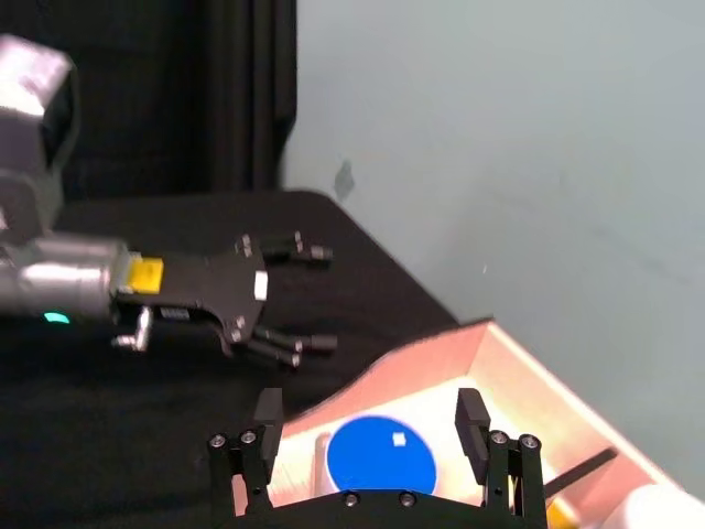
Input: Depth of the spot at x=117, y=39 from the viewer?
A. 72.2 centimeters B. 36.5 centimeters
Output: A. 72.2 centimeters
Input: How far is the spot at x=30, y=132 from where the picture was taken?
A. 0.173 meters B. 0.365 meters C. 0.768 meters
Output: A. 0.173 meters
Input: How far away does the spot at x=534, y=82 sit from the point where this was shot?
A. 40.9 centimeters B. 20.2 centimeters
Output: A. 40.9 centimeters
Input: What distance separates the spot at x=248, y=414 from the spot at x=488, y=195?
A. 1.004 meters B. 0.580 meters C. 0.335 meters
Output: C. 0.335 meters
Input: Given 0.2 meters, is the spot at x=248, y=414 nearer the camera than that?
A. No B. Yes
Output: A. No
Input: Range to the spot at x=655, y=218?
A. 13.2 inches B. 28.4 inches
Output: A. 13.2 inches
